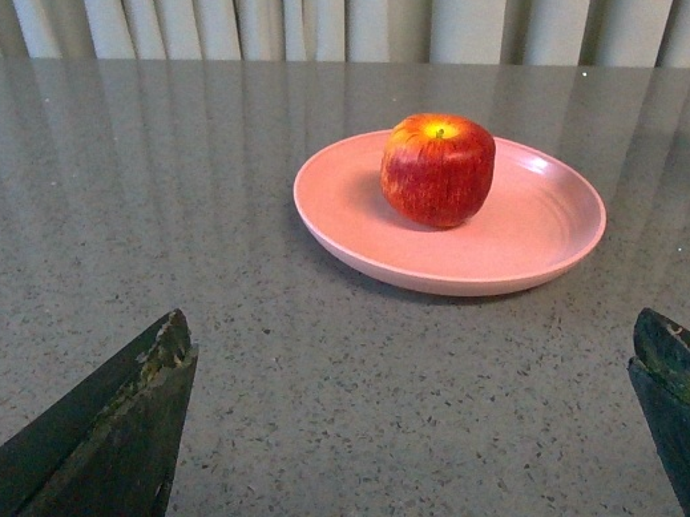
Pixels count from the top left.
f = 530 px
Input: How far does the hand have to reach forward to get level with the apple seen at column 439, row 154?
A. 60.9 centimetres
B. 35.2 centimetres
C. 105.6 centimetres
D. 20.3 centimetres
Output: D
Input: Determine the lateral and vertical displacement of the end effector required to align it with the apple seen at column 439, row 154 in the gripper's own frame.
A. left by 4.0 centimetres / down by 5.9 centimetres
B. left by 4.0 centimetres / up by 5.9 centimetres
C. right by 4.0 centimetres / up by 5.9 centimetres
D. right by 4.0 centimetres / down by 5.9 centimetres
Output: D
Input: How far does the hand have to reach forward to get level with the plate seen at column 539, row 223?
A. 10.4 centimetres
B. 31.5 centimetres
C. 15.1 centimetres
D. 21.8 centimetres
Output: D
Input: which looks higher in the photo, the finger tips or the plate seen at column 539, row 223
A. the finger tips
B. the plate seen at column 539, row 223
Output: B
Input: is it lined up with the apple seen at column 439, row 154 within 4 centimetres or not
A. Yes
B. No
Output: B
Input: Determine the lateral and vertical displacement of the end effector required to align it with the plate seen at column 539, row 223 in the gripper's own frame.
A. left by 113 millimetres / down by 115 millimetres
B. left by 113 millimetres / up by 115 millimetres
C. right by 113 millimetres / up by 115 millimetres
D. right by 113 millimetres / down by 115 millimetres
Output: D
